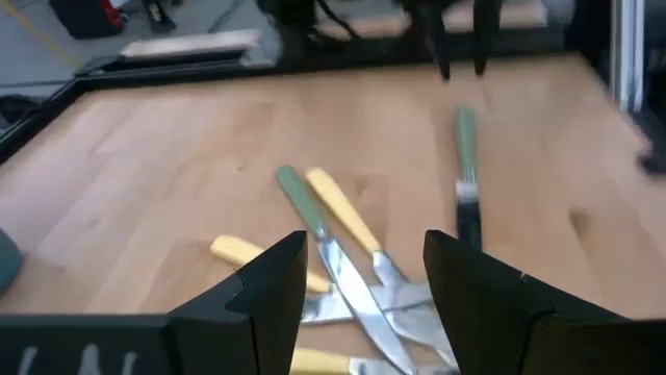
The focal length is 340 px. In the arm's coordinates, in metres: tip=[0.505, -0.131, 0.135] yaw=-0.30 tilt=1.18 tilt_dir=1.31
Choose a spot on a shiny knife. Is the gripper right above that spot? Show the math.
Shiny knife: at (343, 274)
Going straight down, the gripper lands: below the picture
Error right in the picture ~ -0.017 m
Error up in the picture ~ 0.071 m
Picture right, in the arm's axes = (cos(yaw), sin(yaw)) = (cos(-0.30), sin(-0.30)) = (0.955, -0.296)
Picture up, in the arm's axes = (-sin(yaw), cos(yaw)) = (0.296, 0.955)
Move = error right * picture right + error up * picture up = -0.017 * (0.955, -0.296) + 0.071 * (0.296, 0.955) = (0.005, 0.073) m
New position = tip + move = (0.505, -0.131) + (0.005, 0.073) = (0.510, -0.058) m
Distance to move = sqrt(0.005**2 + 0.073**2) = 0.073 m
Lined up (within 0.02 m)? 0.073 >= 0.02, so no
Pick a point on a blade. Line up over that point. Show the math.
Blade: at (355, 291)
Going straight down, the gripper lands: below the picture
Error right in the picture ~ -0.009 m
Error up in the picture ~ 0.057 m
Picture right, in the arm's axes = (cos(yaw), sin(yaw)) = (cos(-0.30), sin(-0.30)) = (0.955, -0.296)
Picture up, in the arm's axes = (-sin(yaw), cos(yaw)) = (0.296, 0.955)
Move = error right * picture right + error up * picture up = -0.009 * (0.955, -0.296) + 0.057 * (0.296, 0.955) = (0.008, 0.057) m
New position = tip + move = (0.505, -0.131) + (0.008, 0.057) = (0.513, -0.074) m
Distance to move = sqrt(0.008**2 + 0.057**2) = 0.058 m
Already lined up (within 0.02 m)? 0.058 >= 0.02, so no
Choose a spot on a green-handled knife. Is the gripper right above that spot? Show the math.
Green-handled knife: at (468, 215)
Going straight down, the gripper lands: below the picture
Error right in the picture ~ 0.084 m
Error up in the picture ~ 0.118 m
Picture right, in the arm's axes = (cos(yaw), sin(yaw)) = (cos(-0.30), sin(-0.30)) = (0.955, -0.296)
Picture up, in the arm's axes = (-sin(yaw), cos(yaw)) = (0.296, 0.955)
Move = error right * picture right + error up * picture up = 0.084 * (0.955, -0.296) + 0.118 * (0.296, 0.955) = (0.115, 0.088) m
New position = tip + move = (0.505, -0.131) + (0.115, 0.088) = (0.620, -0.043) m
Distance to move = sqrt(0.115**2 + 0.088**2) = 0.145 m
Lined up (within 0.02 m)? 0.145 >= 0.02, so no
